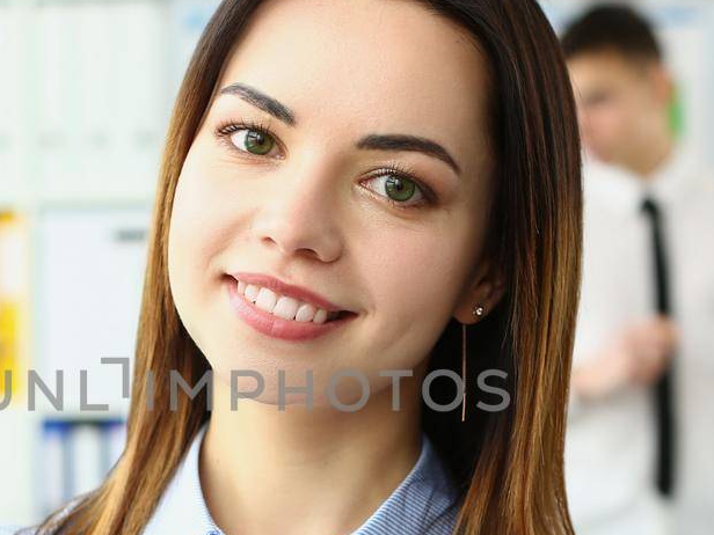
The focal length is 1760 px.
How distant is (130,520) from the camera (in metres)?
1.02

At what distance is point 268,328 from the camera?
0.92 m

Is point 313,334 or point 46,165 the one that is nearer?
point 313,334

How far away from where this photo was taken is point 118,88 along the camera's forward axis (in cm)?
348

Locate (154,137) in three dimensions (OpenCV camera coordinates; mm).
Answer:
(-400, -258, 3480)

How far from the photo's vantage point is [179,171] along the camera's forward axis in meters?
1.01

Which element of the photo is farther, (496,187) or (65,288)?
(65,288)

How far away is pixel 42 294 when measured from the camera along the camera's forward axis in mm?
3443

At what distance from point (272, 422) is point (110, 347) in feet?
7.55

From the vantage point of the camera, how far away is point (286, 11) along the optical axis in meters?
0.98

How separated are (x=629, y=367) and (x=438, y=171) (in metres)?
2.15

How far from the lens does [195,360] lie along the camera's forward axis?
3.50ft

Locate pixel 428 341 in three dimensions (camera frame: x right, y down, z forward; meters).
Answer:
(0.04, 0.04, 0.96)

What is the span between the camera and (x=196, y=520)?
0.99 metres

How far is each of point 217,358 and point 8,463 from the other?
2.60 m

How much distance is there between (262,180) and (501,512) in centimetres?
24

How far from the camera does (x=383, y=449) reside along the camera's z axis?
1020 mm

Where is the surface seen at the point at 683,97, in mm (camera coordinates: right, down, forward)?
(667, -346, 3696)

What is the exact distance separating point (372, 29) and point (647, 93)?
2317 mm

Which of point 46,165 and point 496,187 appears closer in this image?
point 496,187

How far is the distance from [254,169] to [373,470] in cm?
20
